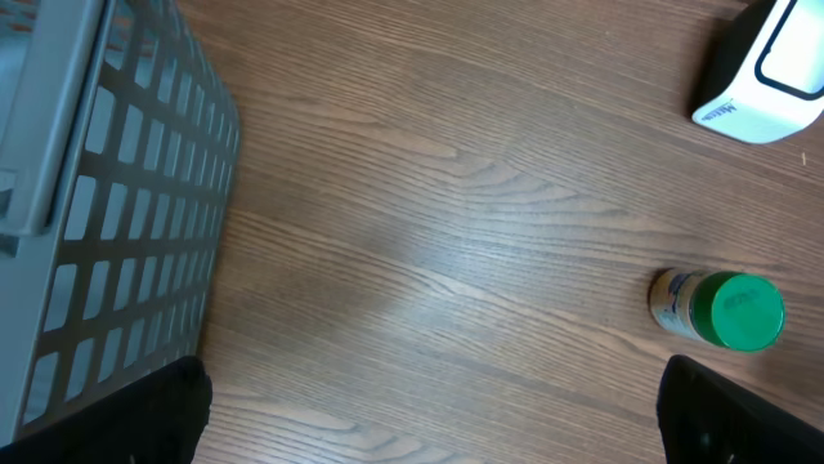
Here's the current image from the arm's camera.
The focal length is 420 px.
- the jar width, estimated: 63mm
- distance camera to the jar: 342mm
